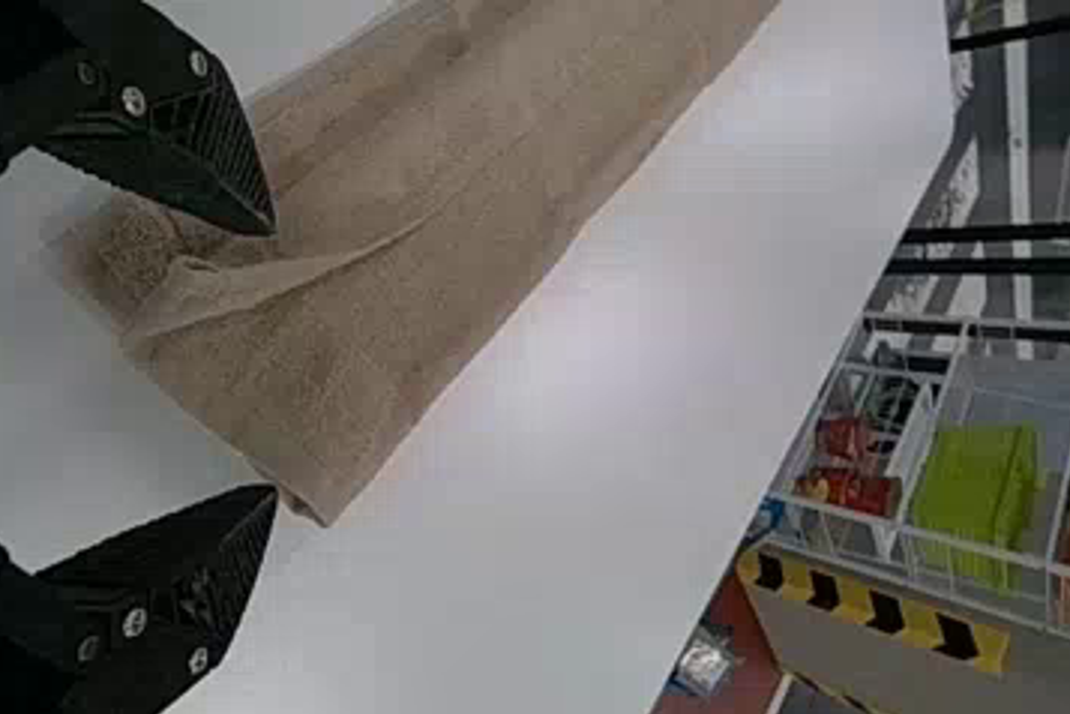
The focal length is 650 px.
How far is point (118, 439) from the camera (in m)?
0.242
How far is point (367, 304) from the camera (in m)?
0.292
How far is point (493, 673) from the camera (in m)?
0.393
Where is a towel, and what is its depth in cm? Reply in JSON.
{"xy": [379, 301], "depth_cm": 29.5}
